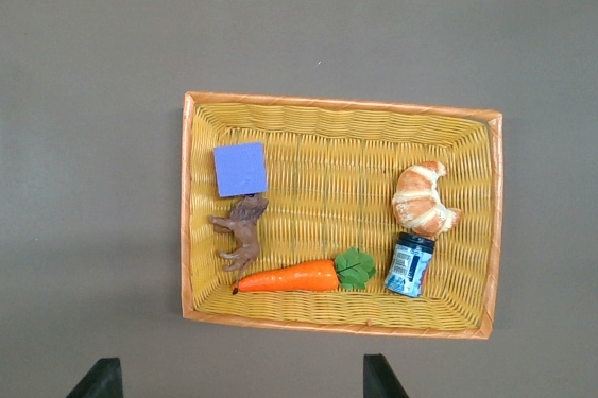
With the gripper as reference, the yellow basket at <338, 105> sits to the right.
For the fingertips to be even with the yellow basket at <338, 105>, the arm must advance 0.34 meters.
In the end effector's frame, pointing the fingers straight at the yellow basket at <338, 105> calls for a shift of 0.09 meters to the right and 0.15 meters up.
